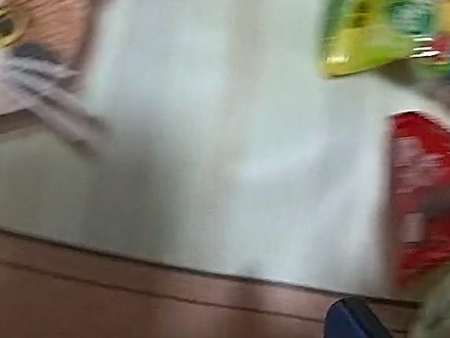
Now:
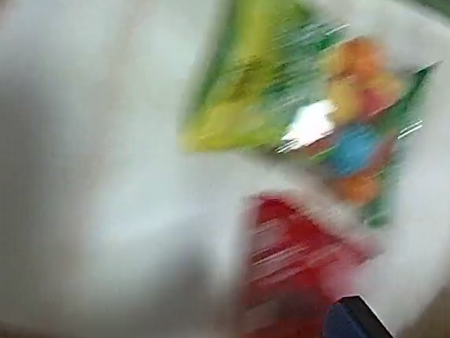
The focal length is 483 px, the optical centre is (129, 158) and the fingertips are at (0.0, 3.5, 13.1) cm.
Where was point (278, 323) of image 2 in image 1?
[426, 235]
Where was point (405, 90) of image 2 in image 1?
out of view
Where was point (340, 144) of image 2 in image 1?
out of view
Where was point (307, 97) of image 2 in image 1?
[423, 12]
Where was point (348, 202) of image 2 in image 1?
out of view
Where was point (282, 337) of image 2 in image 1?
[435, 246]
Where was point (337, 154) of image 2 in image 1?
out of view
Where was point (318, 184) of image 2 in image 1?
[447, 97]
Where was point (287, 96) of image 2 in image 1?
[405, 11]
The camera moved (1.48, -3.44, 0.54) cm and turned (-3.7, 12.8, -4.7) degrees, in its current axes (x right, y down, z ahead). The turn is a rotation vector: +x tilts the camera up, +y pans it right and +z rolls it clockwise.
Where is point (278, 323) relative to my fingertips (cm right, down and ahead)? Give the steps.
Match in image 1: (426, 235)
Lens distortion: large, but it has little effect on this depth
With the camera's turn undone = (426, 235) rotated by (3.7, -12.8, 4.7) degrees = (286, 215)
Parallax in y = 215 − 323 = -108 px
Pixels from centre = 215 − 158 = 57 px
Depth = (focal length × move down − pixels from centre × move ahead) / parallax = (483 × (-3.44) − 57 × 0.54) / (-108) = (-1661.52 − 30.78) / (-108) = -1692.3 / (-108) = 15.7 cm
Right of the camera ≈ 5.2 cm
Down from the camera ≈ 5.7 cm
From the fingertips = (right, down, depth) − fingertips = (5.2, 5.7, 15.7) − (0.0, 3.5, 13.1) = (5.2, 2.2, 2.6) cm
Between the fingers? no
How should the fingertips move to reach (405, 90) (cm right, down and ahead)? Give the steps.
Match in image 1: out of view, so can't triangulate
Depth by eye ≈ 17.7 cm
Right of the camera ≈ 11.6 cm
Down from the camera ≈ -2.9 cm
From the fingertips = (right, down, depth) − fingertips = (11.6, -2.9, 17.7) − (0.0, 3.5, 13.1) = (11.6, -6.4, 4.6) cm
Between the fingers? no
